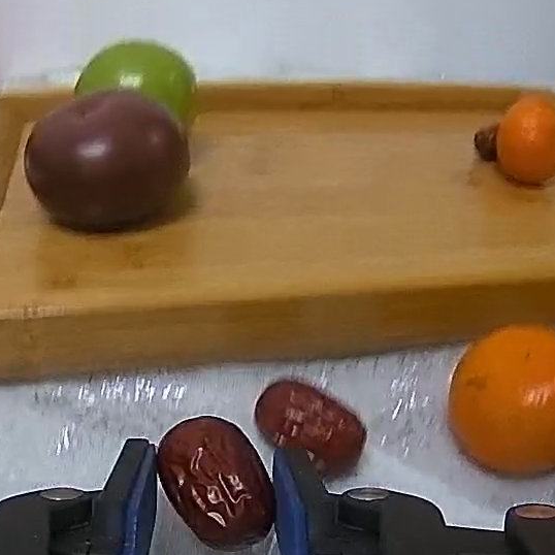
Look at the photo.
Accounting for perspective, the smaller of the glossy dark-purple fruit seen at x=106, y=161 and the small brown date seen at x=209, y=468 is the small brown date.
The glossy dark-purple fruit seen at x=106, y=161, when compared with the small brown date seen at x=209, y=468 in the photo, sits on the left.
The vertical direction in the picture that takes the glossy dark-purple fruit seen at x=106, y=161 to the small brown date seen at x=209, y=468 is down.
